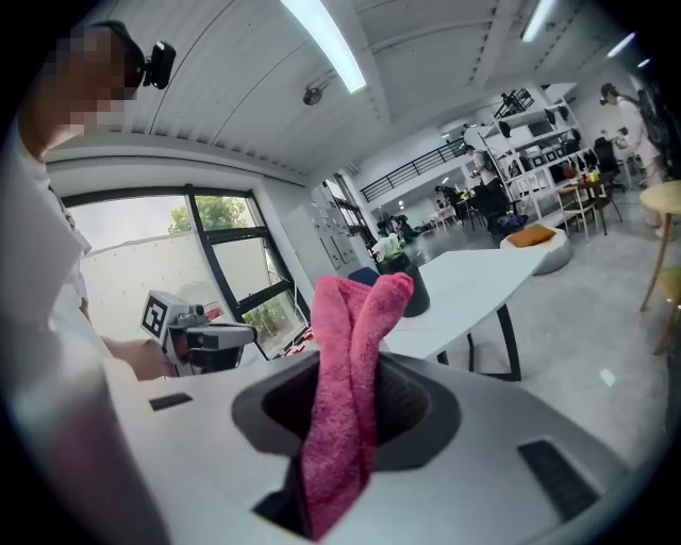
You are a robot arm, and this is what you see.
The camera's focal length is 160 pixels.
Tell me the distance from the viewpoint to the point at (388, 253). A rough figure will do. about 90 centimetres
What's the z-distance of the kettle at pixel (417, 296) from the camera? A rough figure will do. about 50 centimetres
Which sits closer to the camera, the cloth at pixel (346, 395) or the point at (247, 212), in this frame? the cloth at pixel (346, 395)
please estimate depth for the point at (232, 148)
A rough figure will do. about 147 centimetres
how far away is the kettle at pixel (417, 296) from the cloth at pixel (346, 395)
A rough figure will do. about 49 centimetres
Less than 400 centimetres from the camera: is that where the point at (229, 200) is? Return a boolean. true
